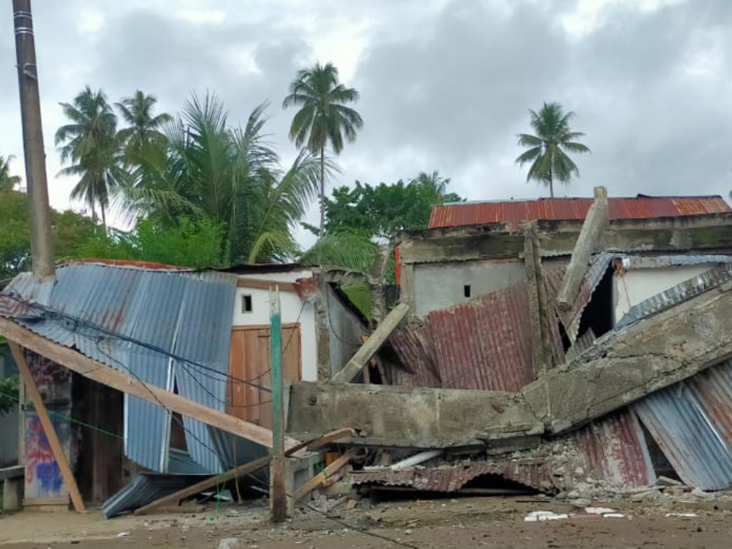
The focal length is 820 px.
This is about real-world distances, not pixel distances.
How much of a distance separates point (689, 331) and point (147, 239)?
11779 millimetres

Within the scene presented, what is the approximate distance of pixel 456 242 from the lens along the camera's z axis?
44.5ft

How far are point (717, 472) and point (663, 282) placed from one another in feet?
9.91

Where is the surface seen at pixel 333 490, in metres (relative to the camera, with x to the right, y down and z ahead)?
(-0.40, 2.66, 10.19)

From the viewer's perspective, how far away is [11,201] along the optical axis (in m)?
28.7

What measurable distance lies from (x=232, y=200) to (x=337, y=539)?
12.9 metres

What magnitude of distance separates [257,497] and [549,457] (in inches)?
160

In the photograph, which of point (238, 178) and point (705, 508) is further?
point (238, 178)

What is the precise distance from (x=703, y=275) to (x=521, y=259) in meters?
2.99

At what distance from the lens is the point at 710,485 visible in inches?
373

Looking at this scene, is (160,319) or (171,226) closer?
(160,319)

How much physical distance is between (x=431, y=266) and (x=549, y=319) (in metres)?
2.45

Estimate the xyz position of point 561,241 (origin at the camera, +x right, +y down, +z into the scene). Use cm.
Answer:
(316, -53, 1323)

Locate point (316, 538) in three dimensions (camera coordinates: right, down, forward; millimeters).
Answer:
(-483, 2598, 8157)

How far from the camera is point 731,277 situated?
10804 mm

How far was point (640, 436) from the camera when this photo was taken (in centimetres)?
1006

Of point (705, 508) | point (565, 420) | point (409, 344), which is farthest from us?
point (409, 344)

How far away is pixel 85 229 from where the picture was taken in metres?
28.6

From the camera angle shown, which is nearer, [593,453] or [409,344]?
[593,453]

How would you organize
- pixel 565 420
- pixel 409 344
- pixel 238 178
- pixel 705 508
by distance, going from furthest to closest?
pixel 238 178, pixel 409 344, pixel 565 420, pixel 705 508

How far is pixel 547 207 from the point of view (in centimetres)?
2110

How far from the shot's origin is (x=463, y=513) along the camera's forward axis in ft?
29.3

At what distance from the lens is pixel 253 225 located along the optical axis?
1987 centimetres
